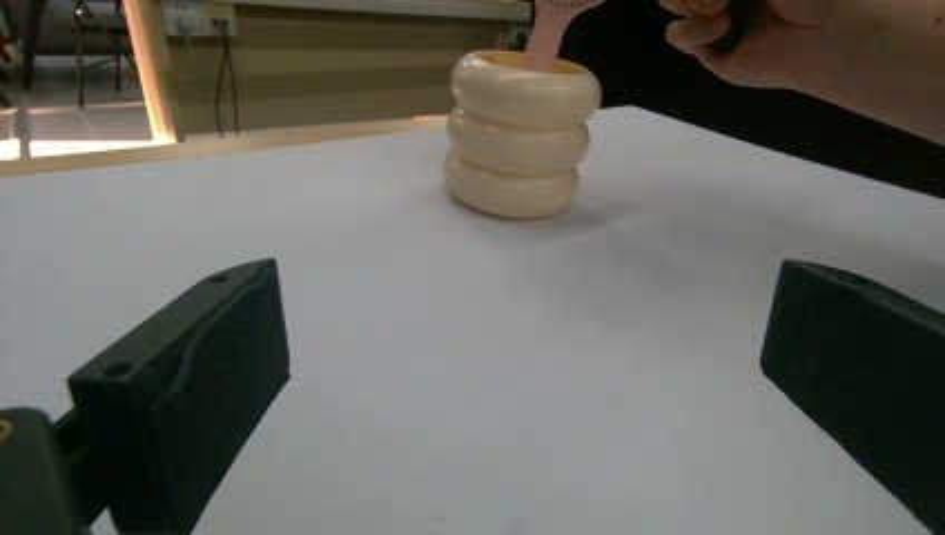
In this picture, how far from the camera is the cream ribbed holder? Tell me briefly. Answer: Its depth is about 313 mm.
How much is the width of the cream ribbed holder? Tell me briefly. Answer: Close to 97 mm.
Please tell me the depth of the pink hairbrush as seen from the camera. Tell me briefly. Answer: The pink hairbrush sits about 322 mm away.
